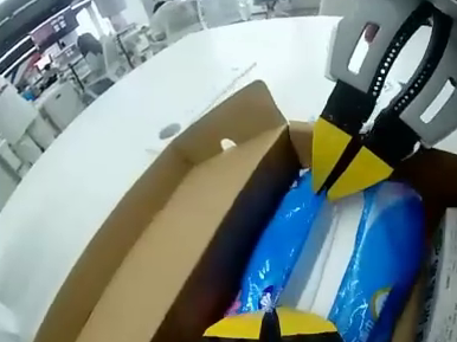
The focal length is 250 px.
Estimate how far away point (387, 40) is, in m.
0.087
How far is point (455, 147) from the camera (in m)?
0.231
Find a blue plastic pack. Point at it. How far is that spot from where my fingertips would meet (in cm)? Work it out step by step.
Where the fingertips would meet: pixel (258, 295), depth ~ 12.4 cm
Blue plastic pack: pixel (277, 251), depth ~ 14.0 cm
Ahead = object depth - fingertip depth = 14.0 - 12.4 = 1.6 cm
Right of the fingertips ~ 1.1 cm
Down from the fingertips ~ -2.1 cm
Total distance = sqrt(ahead**2 + right**2 + down**2) = sqrt(1.6**2 + 1.1**2 + (-2.1)**2) = 2.9 cm
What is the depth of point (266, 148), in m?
0.161
